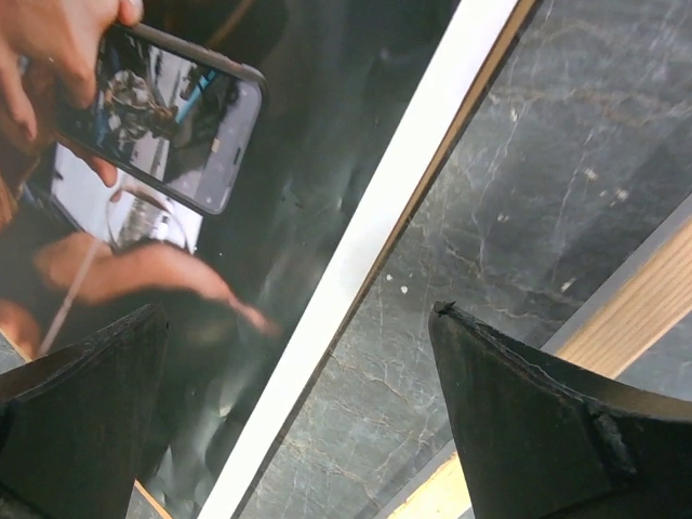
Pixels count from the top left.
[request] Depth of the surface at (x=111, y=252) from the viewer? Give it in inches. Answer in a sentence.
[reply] The distance between the lens and the surface at (x=111, y=252) is 10.0 in.
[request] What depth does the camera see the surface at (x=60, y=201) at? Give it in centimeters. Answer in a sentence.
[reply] Looking through the camera, the surface at (x=60, y=201) is about 26.6 cm away.
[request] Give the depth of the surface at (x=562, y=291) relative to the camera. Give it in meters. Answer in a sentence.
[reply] The camera is separated from the surface at (x=562, y=291) by 0.162 m.
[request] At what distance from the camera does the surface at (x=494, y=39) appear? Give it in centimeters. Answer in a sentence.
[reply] From the lens, the surface at (x=494, y=39) is about 15.4 cm away.
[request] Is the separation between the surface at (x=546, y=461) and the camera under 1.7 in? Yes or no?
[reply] no
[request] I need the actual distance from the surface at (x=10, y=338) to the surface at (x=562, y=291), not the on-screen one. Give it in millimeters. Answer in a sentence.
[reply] The surface at (x=10, y=338) and the surface at (x=562, y=291) are 358 mm apart.
